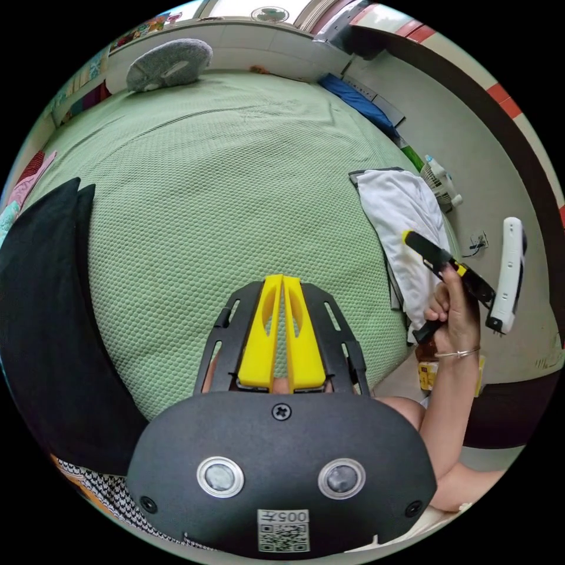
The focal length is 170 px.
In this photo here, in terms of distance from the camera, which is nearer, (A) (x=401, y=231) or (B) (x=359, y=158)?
(A) (x=401, y=231)

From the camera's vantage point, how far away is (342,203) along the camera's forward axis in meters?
0.30

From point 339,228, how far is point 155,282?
31.1 cm

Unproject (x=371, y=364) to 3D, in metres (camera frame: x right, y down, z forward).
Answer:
(0.157, 0.142, 0.255)

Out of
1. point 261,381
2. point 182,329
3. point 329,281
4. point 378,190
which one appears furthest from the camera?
point 378,190

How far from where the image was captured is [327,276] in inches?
10.13

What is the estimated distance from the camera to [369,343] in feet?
0.85

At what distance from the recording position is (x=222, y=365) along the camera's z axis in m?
0.07

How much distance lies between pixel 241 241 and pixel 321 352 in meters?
0.20

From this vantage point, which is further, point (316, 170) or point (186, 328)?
point (316, 170)

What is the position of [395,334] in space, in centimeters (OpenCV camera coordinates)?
(22.3, 9.7, 27.9)

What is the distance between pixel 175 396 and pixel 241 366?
0.638 feet

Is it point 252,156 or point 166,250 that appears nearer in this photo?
point 166,250

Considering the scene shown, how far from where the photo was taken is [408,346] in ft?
0.95

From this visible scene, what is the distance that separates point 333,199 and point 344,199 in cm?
2.8

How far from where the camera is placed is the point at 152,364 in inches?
6.31

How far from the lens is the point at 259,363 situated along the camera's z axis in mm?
68

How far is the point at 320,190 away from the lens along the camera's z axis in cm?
29.4

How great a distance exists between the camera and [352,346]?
75mm

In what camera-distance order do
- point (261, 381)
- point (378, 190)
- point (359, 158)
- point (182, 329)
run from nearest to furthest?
point (261, 381) → point (182, 329) → point (378, 190) → point (359, 158)

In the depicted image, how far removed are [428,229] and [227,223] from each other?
431 millimetres

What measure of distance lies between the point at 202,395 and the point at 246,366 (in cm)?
2.3

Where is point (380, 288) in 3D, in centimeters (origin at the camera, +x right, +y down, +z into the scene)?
(18.4, 0.4, 28.8)
